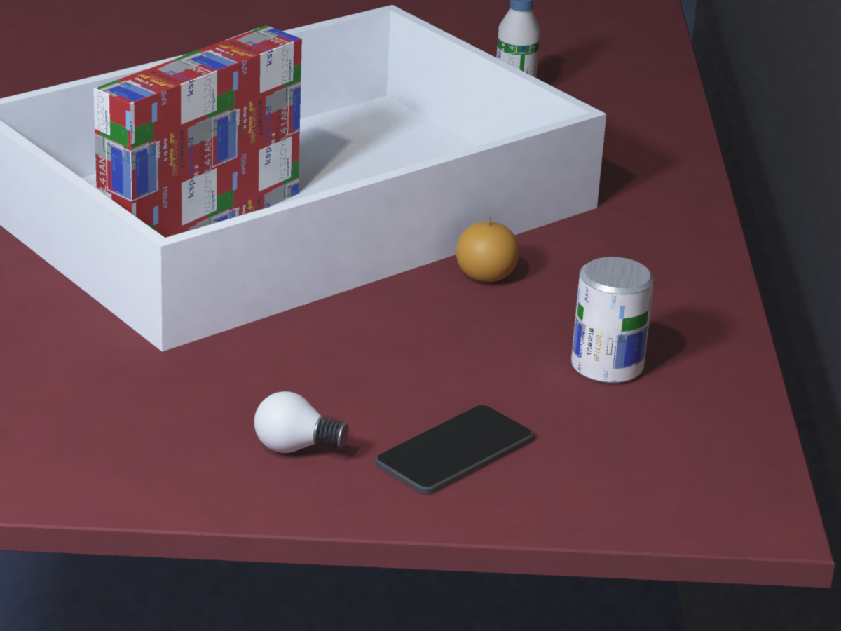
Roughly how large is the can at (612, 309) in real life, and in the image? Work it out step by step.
Actual span ≈ 12.6 cm
Edge pixels: (606, 382), (618, 257)
Span in pixels = √((618 - 606)² + (382 - 257)²) = 126 px
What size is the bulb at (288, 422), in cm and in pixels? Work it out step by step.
Actual span ≈ 8.5 cm
Edge pixels: (254, 422), (345, 422)
Span in pixels = 345 - 254 = 91 px
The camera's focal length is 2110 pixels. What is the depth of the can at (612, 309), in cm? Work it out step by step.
Depth = focal length · actual span / span in pixels = 2110 · 12.6 / 126 = 211.0 cm
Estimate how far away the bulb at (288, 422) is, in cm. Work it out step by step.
Depth = focal length · actual span / span in pixels = 2110 · 8.5 / 91 = 197.1 cm
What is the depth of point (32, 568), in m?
3.354
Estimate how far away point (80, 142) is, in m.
2.454
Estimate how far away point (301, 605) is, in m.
3.304
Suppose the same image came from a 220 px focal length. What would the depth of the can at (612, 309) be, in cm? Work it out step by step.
Depth = focal length · actual span / span in pixels = 220 · 12.6 / 126 = 22.0 cm
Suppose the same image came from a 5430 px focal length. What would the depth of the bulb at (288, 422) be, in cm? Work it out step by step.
Depth = focal length · actual span / span in pixels = 5430 · 8.5 / 91 = 507.2 cm
